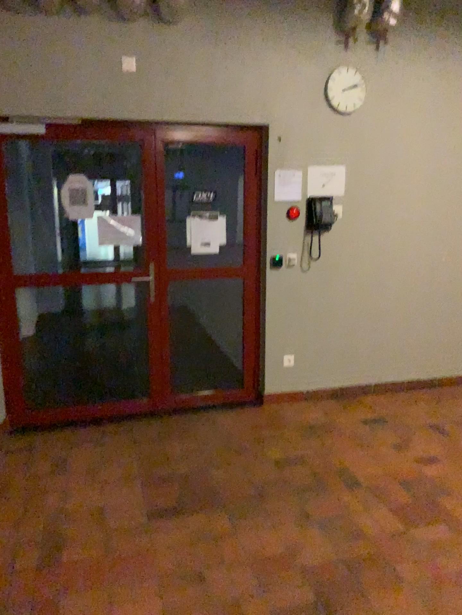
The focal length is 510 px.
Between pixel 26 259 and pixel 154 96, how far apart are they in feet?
4.63

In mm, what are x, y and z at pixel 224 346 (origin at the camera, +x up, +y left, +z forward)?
(-441, 61, 4992)

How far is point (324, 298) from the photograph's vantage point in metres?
3.99

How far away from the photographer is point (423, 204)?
4059 millimetres

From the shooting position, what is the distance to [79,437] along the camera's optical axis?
11.6 feet

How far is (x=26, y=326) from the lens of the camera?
3.62 m

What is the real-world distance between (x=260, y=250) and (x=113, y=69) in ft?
5.08

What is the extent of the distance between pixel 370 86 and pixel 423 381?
244 centimetres

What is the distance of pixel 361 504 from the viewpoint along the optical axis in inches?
108

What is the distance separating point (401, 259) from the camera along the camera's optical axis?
4.11 m

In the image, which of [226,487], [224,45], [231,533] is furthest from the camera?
[224,45]

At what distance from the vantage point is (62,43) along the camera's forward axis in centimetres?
319

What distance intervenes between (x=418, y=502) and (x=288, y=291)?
1.73 meters

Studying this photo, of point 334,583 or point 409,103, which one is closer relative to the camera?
point 334,583

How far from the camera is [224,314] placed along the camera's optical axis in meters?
4.98

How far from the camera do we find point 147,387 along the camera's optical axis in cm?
411

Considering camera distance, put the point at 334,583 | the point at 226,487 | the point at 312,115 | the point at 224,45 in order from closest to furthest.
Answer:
the point at 334,583, the point at 226,487, the point at 224,45, the point at 312,115

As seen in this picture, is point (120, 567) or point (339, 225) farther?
point (339, 225)

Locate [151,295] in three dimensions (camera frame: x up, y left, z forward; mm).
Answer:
(39, 576, 3764)

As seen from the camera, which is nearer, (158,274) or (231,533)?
(231,533)

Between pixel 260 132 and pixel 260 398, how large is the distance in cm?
201

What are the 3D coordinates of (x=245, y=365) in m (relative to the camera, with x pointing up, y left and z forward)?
(-0.50, -0.12, 3.93)

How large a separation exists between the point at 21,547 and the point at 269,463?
144 centimetres
